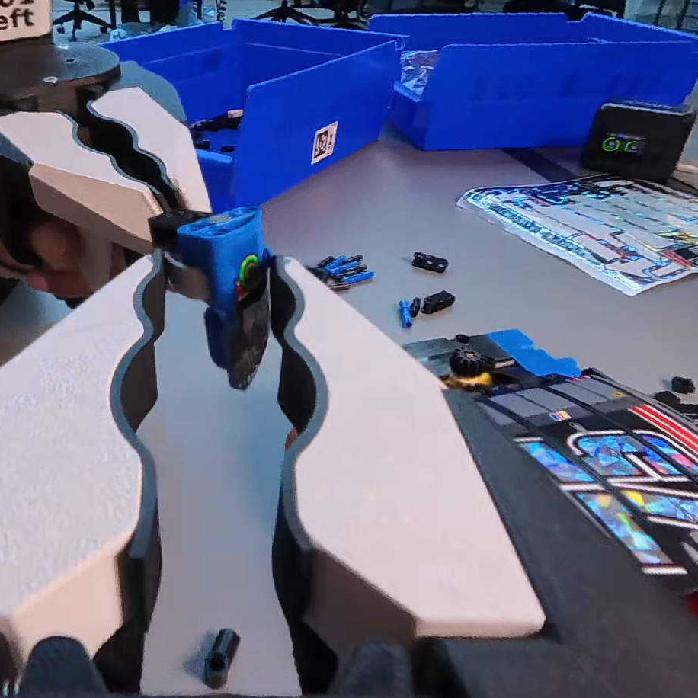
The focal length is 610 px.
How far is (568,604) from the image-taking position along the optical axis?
0.072 m

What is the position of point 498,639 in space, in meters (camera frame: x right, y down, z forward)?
(0.014, 0.029, 0.068)

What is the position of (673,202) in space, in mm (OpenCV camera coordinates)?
(257, -127, 575)

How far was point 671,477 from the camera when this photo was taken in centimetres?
19.3

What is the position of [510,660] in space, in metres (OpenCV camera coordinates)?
(0.014, 0.030, 0.066)

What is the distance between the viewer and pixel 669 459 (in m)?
0.198

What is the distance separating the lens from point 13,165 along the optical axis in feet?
0.599

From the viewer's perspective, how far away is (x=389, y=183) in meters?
0.564

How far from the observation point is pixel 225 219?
0.137 metres

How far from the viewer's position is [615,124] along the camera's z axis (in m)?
0.607

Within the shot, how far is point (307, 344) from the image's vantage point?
0.104 metres

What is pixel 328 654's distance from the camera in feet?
0.646
